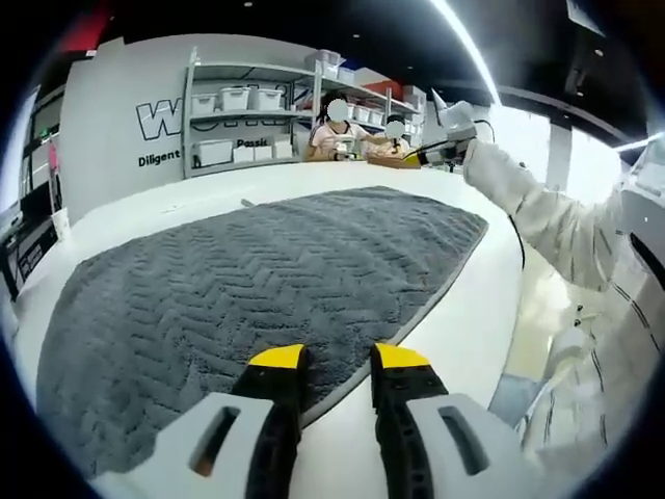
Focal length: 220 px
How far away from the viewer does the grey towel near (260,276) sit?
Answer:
0.189 m
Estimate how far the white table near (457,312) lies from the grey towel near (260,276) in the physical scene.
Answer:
0.174 m
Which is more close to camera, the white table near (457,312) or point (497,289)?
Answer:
the white table near (457,312)
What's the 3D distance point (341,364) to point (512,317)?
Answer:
0.158 m
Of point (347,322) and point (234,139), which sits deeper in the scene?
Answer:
point (234,139)
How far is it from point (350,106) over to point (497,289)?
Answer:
3.272 m
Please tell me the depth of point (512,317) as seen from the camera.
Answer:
0.143 m
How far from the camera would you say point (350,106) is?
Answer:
2.691 m
